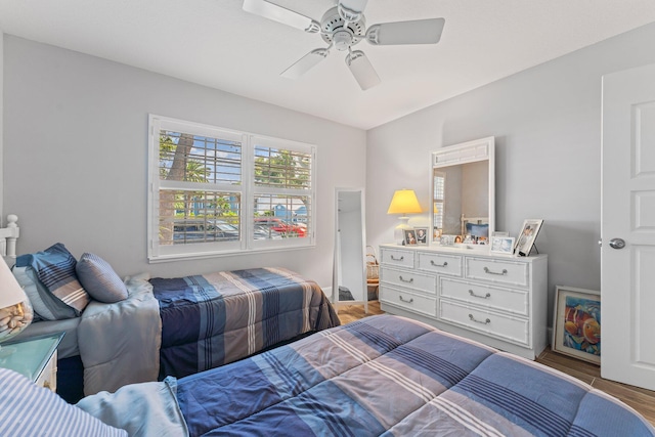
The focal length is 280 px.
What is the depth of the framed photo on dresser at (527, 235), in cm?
243.0
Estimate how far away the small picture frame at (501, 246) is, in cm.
253.8
